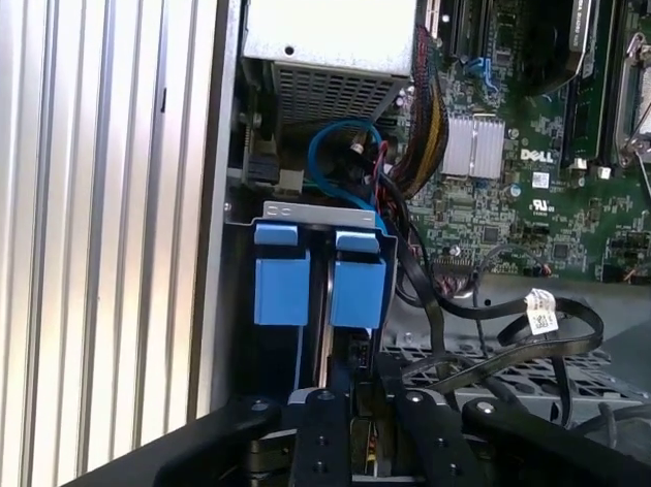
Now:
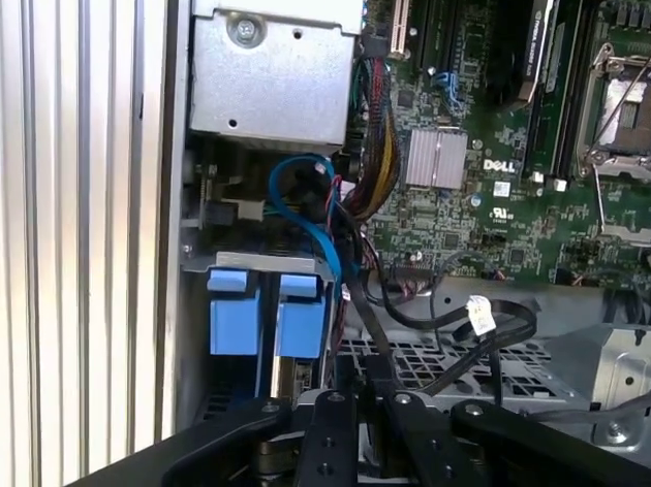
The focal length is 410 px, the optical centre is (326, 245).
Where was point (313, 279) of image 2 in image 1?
[372, 236]
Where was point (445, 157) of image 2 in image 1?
[482, 145]
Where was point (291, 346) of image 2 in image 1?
[346, 313]
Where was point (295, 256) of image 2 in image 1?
[351, 210]
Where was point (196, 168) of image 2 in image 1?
[240, 117]
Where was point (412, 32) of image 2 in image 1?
[445, 18]
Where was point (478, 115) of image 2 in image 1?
[513, 103]
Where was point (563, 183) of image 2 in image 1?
[607, 170]
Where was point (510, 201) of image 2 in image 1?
[550, 193]
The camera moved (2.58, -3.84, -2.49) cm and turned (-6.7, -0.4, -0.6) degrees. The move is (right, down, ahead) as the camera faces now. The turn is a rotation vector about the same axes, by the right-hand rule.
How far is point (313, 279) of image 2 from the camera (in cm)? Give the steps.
In image 1: (372, 236)
Lens distortion: small
With the camera's turn undone = (372, 236) rotated by (6.7, 0.4, 0.6) degrees = (376, 188)
Parallax in y = 188 - 279 = -91 px
Pixels from centre = 188 - 245 = -57 px
Depth = (focal length * move down - pixels from centre * move ahead) / parallax = (410 * (-3.84) - (-57) * (-2.49)) / (-91) = (-1574.4 - 141.93) / (-91) = -1716.33 / (-91) = 18.9 cm
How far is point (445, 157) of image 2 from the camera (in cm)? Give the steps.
In image 1: (482, 145)
Lens distortion: small
With the camera's turn undone = (482, 145) rotated by (6.7, 0.4, 0.6) degrees = (492, 94)
Parallax in y = 94 - 157 = -63 px
Pixels from centre = 94 - 245 = -151 px
Depth = (focal length * move down - pixels from centre * move ahead) / parallax = (410 * (-3.84) - (-151) * (-2.49)) / (-63) = (-1574.4 - 375.99) / (-63) = -1950.39 / (-63) = 31.0 cm
